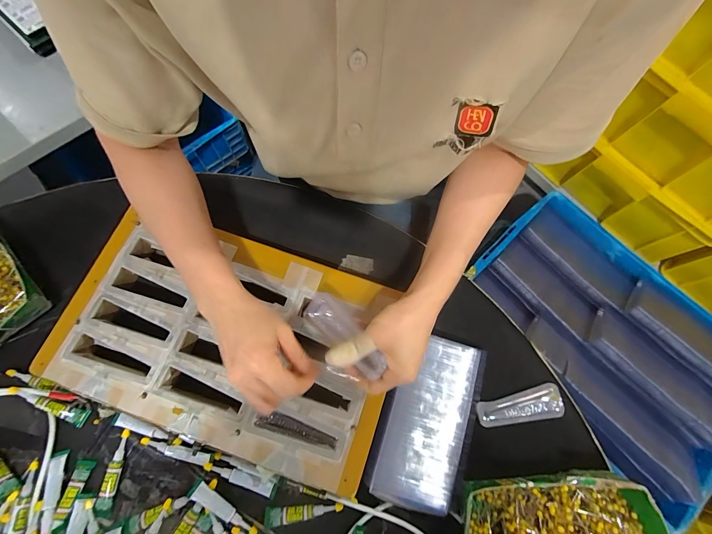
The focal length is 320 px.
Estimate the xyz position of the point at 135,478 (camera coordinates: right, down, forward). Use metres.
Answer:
(-0.250, 0.240, 0.361)

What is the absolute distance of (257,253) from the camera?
0.40m

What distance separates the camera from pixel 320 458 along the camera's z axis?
337 millimetres

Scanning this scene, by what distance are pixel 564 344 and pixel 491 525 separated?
0.34 meters

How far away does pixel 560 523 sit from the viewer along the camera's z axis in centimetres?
33.2

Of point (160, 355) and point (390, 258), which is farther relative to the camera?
point (390, 258)

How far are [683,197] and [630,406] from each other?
36.0 centimetres

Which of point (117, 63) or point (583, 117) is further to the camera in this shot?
point (583, 117)

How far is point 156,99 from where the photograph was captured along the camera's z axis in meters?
0.28

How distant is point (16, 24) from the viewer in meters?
0.51

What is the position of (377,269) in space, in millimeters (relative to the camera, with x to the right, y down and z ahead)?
(30, 3, 440)

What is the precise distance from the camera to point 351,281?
398mm

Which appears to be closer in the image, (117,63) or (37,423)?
(117,63)

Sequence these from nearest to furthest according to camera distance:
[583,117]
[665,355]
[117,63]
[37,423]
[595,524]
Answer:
[117,63] < [583,117] < [595,524] < [37,423] < [665,355]

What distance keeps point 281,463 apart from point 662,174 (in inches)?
28.56

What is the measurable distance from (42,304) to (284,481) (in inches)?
14.47

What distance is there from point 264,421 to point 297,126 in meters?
0.30

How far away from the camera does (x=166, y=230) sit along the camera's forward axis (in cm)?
31.0

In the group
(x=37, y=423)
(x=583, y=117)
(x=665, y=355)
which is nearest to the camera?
(x=583, y=117)

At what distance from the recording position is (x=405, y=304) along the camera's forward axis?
307 mm

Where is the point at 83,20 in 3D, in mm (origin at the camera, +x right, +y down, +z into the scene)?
(-172, -156, 201)

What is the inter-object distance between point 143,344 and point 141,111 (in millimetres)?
249

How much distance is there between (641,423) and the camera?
1.743 ft
